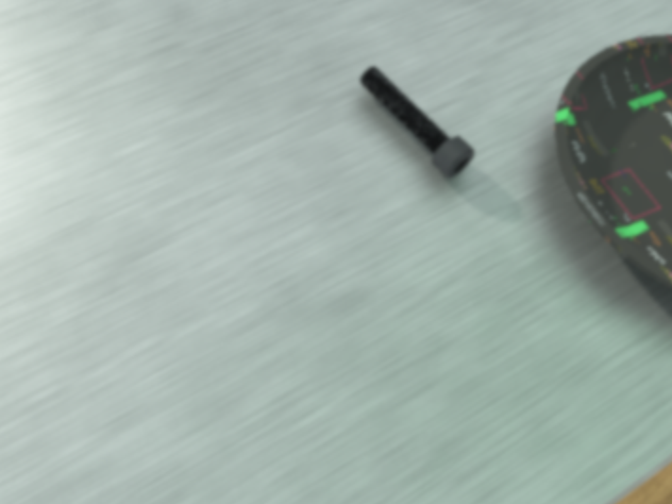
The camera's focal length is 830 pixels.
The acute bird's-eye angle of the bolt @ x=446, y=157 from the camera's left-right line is 50°.
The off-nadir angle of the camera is 31°.
